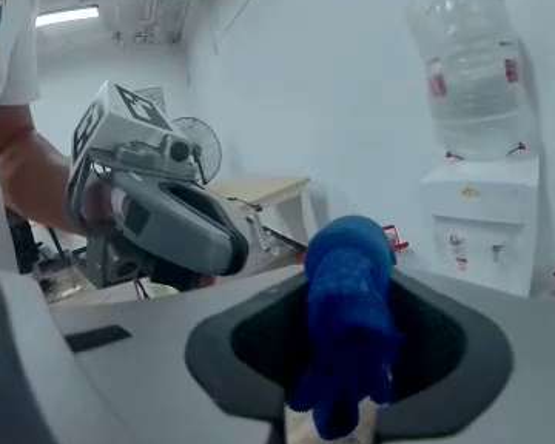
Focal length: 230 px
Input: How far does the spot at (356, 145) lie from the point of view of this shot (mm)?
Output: 1039 millimetres
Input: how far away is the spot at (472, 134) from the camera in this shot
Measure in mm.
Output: 413 millimetres
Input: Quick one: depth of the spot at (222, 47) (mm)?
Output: 2020 millimetres
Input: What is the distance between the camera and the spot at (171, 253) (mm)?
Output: 138 millimetres
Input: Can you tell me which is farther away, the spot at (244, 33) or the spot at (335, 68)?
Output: The spot at (244, 33)
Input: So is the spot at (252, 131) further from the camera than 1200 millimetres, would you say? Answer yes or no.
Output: Yes
